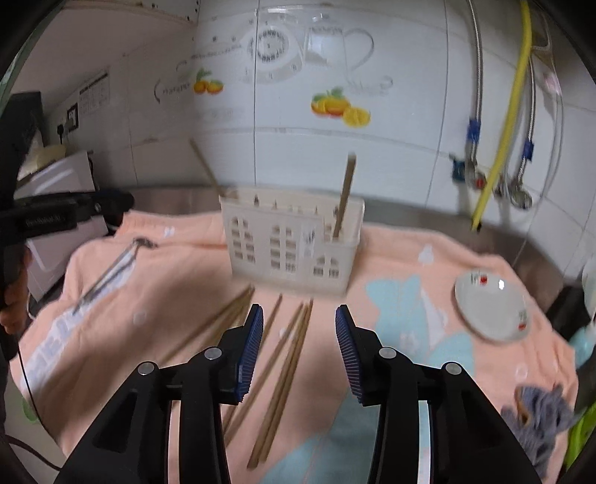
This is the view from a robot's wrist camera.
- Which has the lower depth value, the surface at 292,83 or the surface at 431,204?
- The surface at 292,83 sits closer.
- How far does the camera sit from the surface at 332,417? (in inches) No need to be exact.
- It's about 8 in away.
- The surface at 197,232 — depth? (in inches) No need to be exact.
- Maybe 17 in.
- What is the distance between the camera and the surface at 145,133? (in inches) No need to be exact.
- Close to 15 in.
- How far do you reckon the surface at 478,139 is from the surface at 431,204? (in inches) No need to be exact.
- Approximately 6 in.
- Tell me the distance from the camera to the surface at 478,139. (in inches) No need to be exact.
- It's 10 in away.
